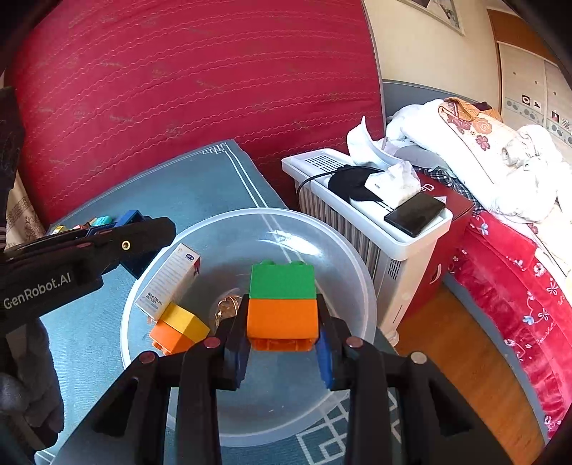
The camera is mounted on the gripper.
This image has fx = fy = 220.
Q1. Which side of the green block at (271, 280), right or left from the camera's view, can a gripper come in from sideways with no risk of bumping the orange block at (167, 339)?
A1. right

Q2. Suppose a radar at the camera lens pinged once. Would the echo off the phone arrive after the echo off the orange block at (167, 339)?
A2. yes

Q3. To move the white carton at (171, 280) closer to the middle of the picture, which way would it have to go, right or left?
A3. right

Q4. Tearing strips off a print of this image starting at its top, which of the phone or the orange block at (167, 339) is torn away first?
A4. the phone

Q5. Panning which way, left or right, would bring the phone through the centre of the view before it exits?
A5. right

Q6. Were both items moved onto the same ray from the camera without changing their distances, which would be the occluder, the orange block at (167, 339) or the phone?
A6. the orange block

